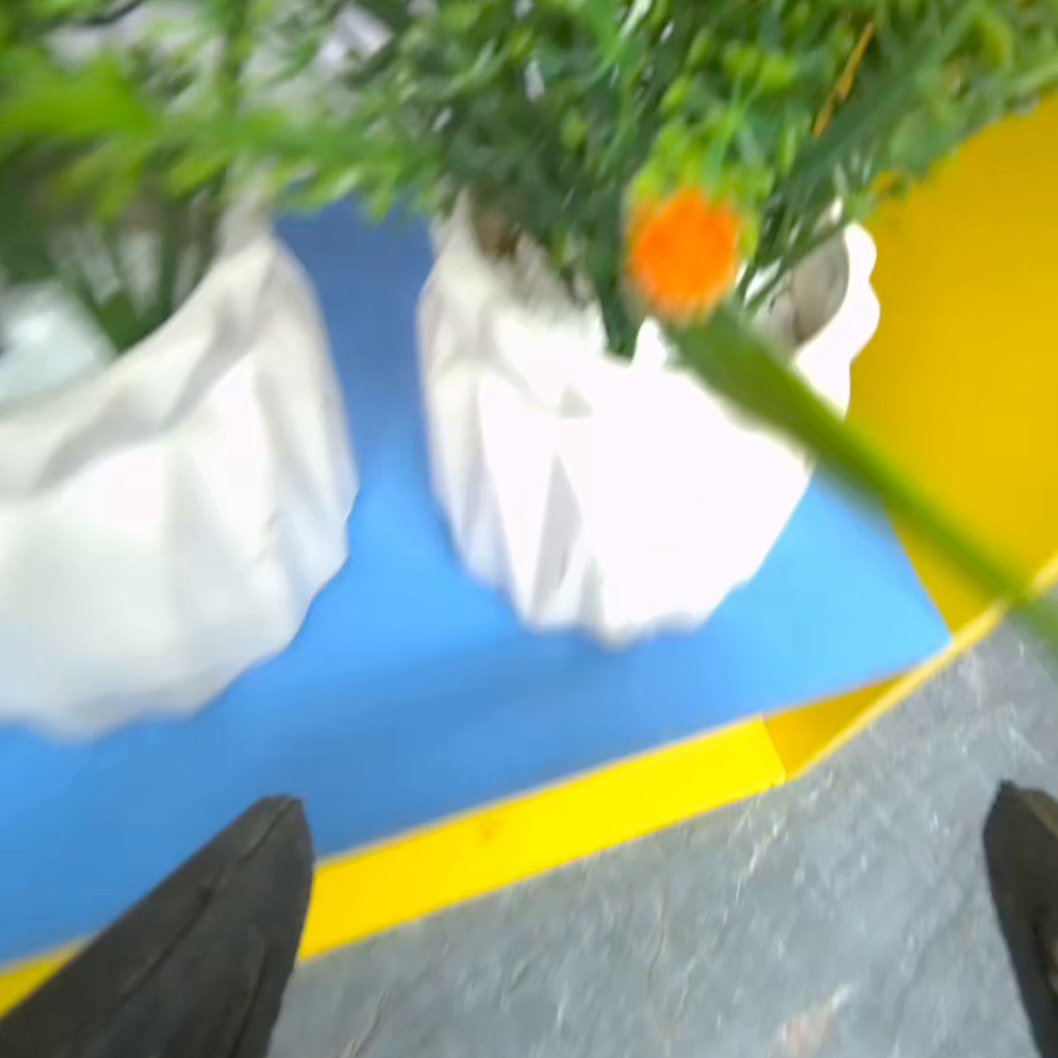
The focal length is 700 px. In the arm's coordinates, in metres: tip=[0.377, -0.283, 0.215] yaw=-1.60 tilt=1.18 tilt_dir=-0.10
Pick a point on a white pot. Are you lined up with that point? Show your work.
White pot: pixel (616, 496)
Spot straight below the gripper: (533, 981)
Offset right in the image ≈ -0.004 m
Offset up in the image ≈ 0.053 m
Image right, in the arm's axes = (cos(yaw), sin(yaw)) = (cos(-1.60), sin(-1.60)) = (-0.029, -1.000)
Image up, in the arm's axes = (-sin(yaw), cos(yaw)) = (1.000, -0.029)
Move = offset right × image right + offset up × image up = -0.004 × (-0.029, -1.000) + 0.053 × (1.000, -0.029) = (0.053, 0.002) m
Goal = tip + move = (0.377, -0.283) + (0.053, 0.002) = (0.430, -0.281) m
Length of the move = √(0.053² + 0.002²) = 0.053 m
Lined up (within 0.02 m)? 0.053 ≥ 0.02, so no
